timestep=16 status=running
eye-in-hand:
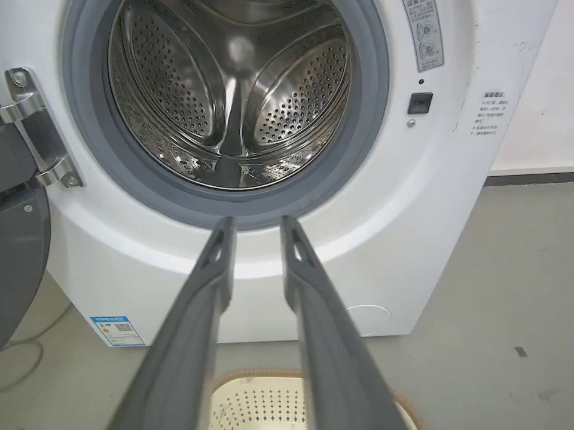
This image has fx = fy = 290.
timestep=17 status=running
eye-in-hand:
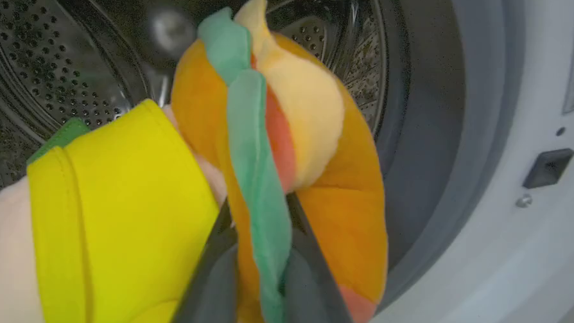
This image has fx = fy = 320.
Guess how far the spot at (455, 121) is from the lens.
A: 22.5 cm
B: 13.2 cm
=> B
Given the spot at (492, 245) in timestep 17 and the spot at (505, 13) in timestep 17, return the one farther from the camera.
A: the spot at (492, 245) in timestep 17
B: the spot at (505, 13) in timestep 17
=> A
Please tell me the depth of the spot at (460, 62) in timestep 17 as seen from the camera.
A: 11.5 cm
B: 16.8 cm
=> A
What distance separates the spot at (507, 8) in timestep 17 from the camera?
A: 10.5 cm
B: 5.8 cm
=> A
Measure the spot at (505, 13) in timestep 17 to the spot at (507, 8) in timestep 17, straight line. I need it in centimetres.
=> 0.2 cm
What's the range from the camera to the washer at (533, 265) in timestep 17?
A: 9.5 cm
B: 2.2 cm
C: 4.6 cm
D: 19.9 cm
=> D
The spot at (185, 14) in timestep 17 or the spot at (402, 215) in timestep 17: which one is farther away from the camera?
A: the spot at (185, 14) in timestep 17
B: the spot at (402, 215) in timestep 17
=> A
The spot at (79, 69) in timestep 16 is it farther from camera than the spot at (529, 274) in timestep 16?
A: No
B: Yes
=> A
